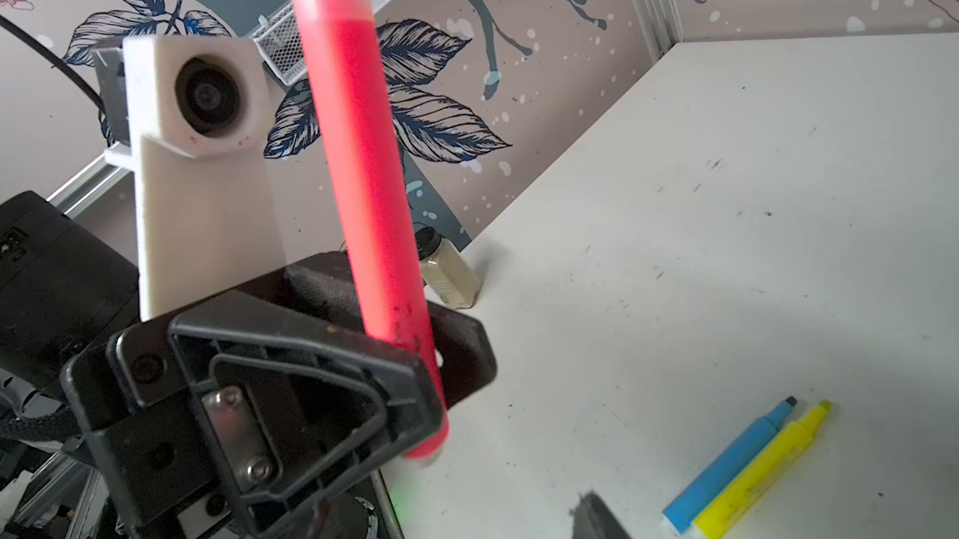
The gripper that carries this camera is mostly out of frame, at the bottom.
- the blue pen located at (693,500) L-R distance from jaws (cm): 16 to the right
- the yellow pen located at (751,484) L-R distance from jaws (cm): 19 to the right
- the yellow pen located at (751,484) approach depth from fingertips (cm): 14
- tool tip to the blue pen located at (693,500) along axis (cm): 14
